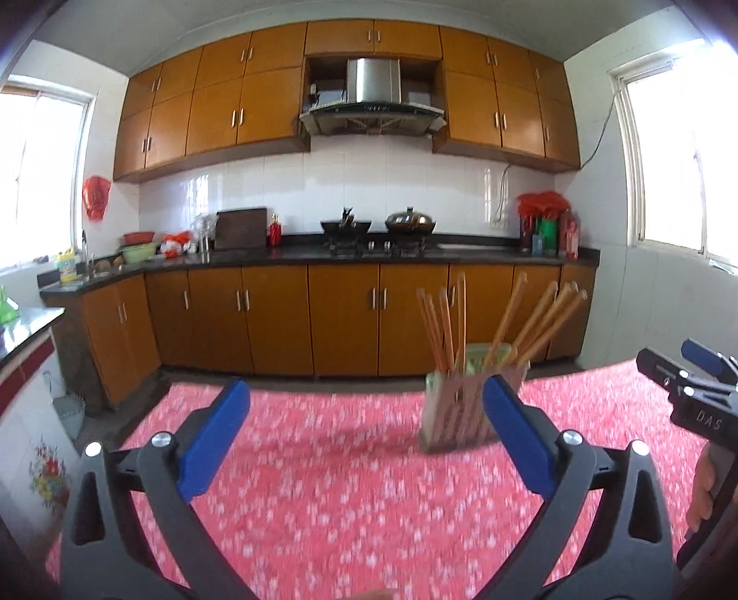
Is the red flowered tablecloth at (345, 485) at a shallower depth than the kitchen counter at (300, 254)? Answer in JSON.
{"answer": true}

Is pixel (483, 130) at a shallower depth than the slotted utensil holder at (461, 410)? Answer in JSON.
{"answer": false}

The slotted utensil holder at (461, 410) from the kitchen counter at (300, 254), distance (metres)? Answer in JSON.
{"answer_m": 1.422}

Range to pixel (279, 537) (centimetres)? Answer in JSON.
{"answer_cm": 22.3}

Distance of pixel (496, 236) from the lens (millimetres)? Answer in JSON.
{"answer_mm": 2069}

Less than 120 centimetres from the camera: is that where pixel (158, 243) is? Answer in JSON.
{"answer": false}

